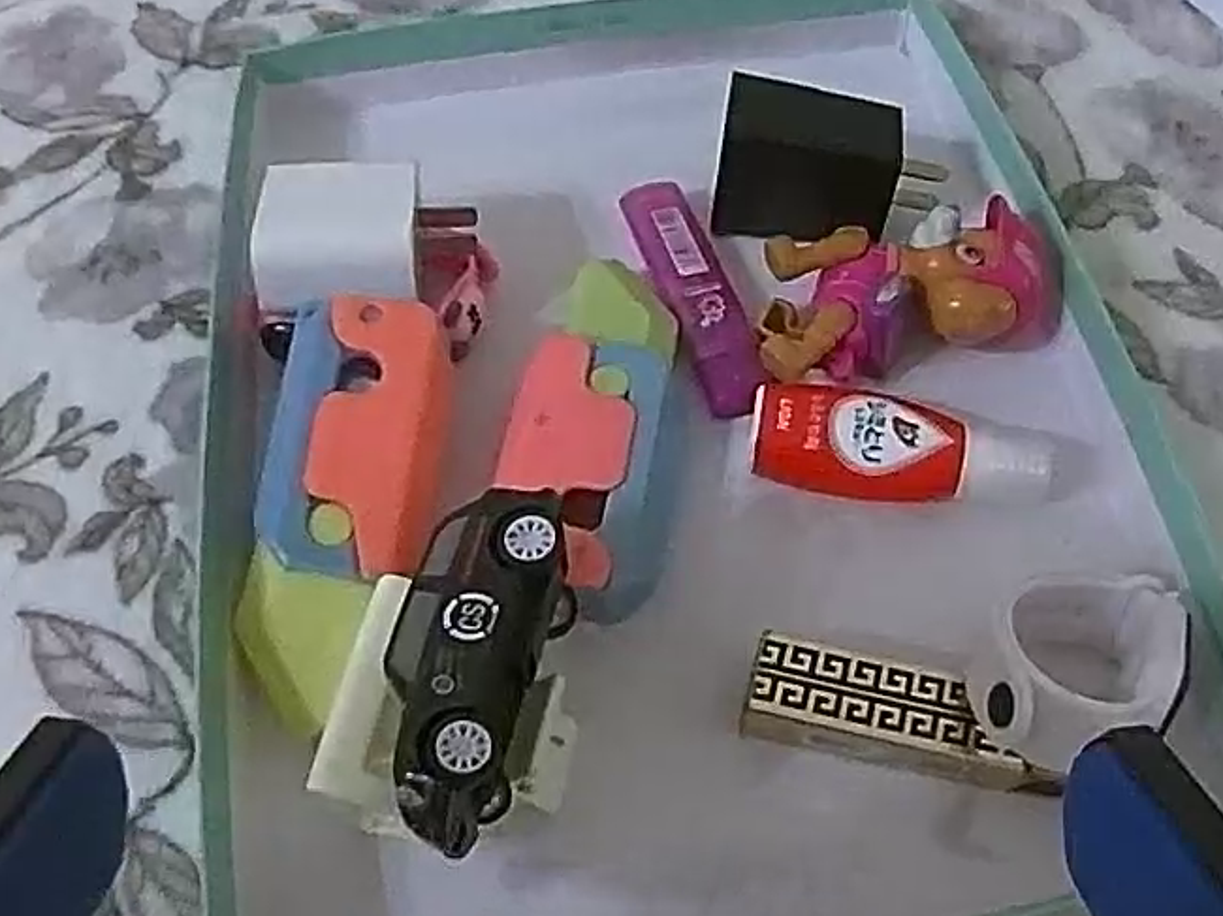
The way the black charger at pixel [811, 155] must go, vertically in the frame, to land at the red glue bottle is down.
In this shot, the vertical image direction of the white charger at pixel [335, 228] with respect to the teal-rimmed tray at pixel [1182, 525] is up.
direction to move the white charger at pixel [335, 228] to reach the teal-rimmed tray at pixel [1182, 525], left or right: right
If the teal-rimmed tray at pixel [1182, 525] were picked up and set down at the black toy car, it would have traveled across the image to the left.
With the teal-rimmed tray at pixel [1182, 525] as the reference, the black charger at pixel [811, 155] lies to the left in the picture.
Given the location of the teal-rimmed tray at pixel [1182, 525], the move that brings the gold patterned bar at pixel [873, 693] there in camera terms is 3.2 inches to the right, 1.3 inches up and 0.5 inches forward.
